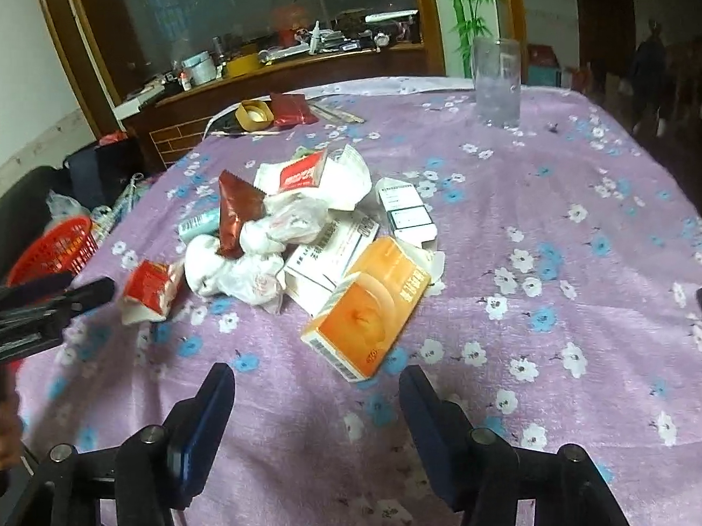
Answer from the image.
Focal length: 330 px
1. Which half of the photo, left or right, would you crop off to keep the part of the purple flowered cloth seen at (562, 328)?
Left
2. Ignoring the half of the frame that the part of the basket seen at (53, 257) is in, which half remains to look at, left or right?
Right
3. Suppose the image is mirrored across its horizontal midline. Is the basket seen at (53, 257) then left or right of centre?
Left
